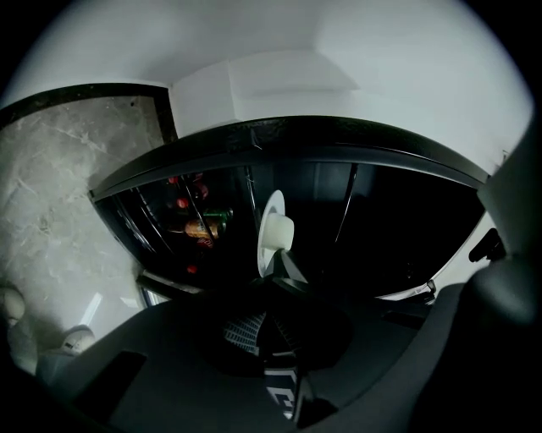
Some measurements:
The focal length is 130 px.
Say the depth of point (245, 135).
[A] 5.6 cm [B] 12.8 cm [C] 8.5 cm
[C] 8.5 cm

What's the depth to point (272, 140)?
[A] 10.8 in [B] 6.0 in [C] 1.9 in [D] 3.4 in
[D] 3.4 in

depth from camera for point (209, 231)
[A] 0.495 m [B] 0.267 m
[B] 0.267 m

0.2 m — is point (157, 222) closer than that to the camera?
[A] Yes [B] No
[B] No

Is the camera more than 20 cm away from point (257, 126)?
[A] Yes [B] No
[B] No

